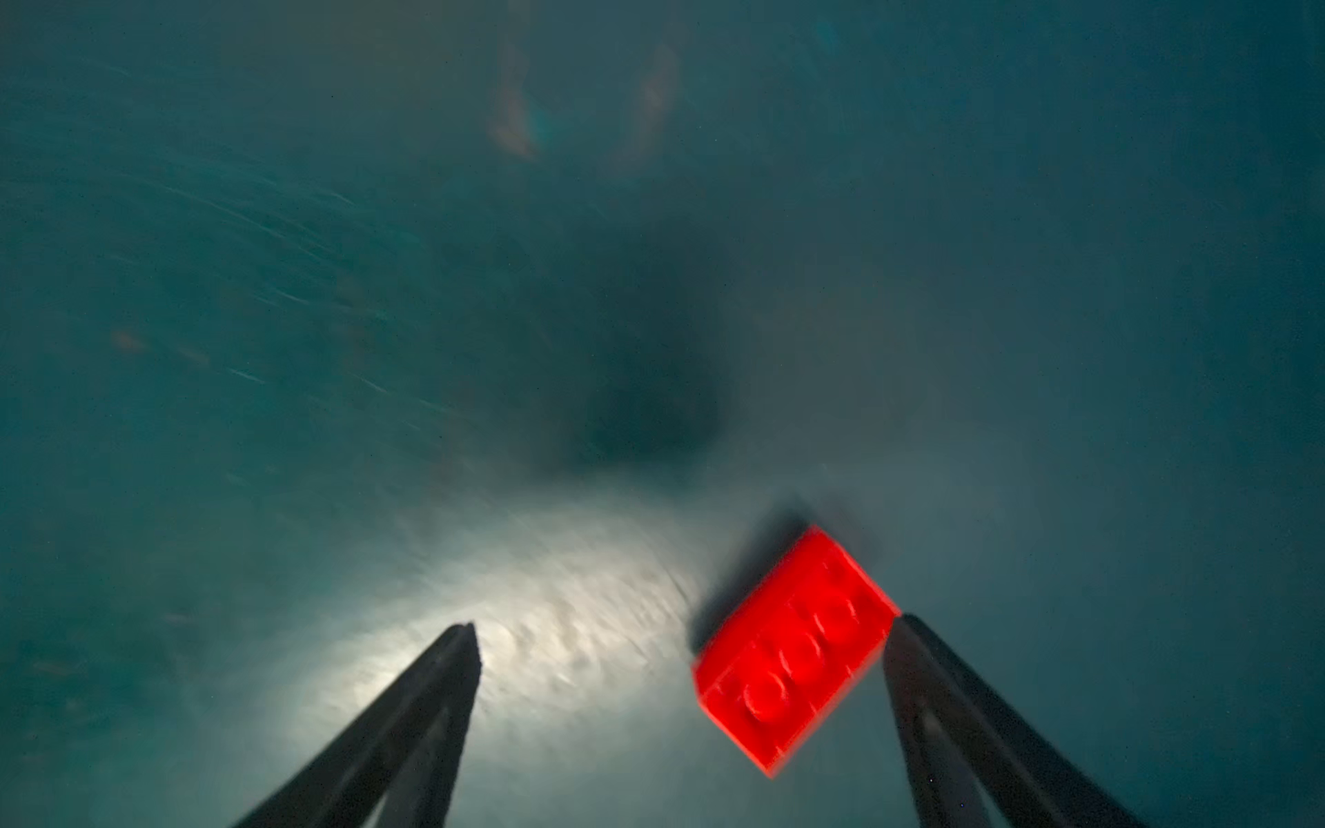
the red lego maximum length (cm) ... 7
